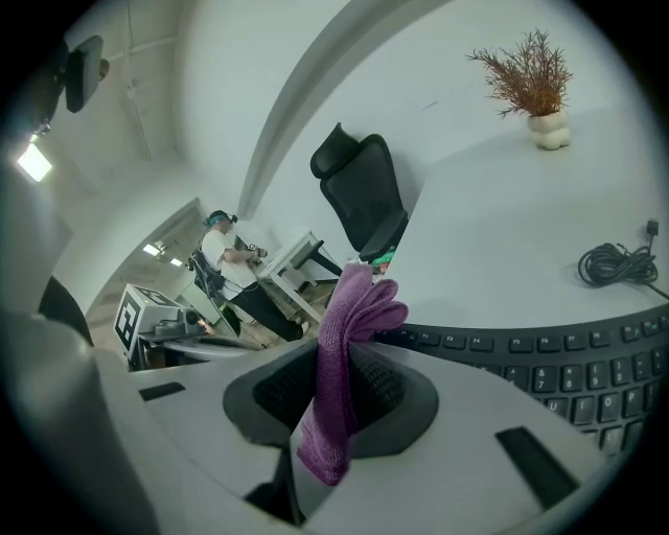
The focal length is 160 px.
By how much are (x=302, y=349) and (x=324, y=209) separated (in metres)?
1.208

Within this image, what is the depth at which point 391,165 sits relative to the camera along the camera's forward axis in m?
0.592

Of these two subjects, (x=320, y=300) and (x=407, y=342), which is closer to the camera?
(x=407, y=342)

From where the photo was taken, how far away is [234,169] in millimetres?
1174

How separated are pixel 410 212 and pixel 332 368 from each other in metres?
0.941

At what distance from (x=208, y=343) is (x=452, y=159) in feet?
2.824

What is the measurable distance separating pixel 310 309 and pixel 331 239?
65.2 centimetres

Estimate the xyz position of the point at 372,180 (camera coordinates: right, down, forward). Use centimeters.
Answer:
(18.6, -39.9, 69.1)

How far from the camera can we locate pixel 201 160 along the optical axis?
1349mm

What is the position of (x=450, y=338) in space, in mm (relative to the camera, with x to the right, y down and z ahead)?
(89, 57, 98)

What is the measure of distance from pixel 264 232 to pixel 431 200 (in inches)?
82.57

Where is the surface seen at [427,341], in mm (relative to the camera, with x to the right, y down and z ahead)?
(75, 62, 109)

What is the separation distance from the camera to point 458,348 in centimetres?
8.8

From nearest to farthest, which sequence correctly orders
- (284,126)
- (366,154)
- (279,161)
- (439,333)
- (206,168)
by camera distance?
(439,333) < (366,154) < (284,126) < (279,161) < (206,168)

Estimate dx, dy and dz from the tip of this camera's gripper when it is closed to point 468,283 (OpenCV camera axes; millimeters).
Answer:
(152, -32, 32)

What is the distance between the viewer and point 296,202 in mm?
1304

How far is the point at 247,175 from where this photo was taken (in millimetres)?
1143

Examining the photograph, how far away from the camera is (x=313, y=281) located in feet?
7.781

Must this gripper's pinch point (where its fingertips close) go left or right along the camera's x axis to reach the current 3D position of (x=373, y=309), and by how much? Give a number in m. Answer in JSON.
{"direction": "right", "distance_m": 0.036}

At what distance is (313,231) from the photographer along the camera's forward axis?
57.94 inches

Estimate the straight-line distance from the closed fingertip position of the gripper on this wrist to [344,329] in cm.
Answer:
1.9

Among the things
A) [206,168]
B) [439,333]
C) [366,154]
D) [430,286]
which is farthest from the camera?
[206,168]

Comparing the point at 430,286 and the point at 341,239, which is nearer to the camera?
the point at 430,286

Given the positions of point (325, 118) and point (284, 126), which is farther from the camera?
point (284, 126)

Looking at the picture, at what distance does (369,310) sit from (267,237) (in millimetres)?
2272

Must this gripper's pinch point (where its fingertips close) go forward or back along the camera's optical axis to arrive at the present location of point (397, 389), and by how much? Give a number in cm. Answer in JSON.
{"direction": "back", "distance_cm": 4.9}

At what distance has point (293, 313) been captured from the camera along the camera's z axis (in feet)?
6.968
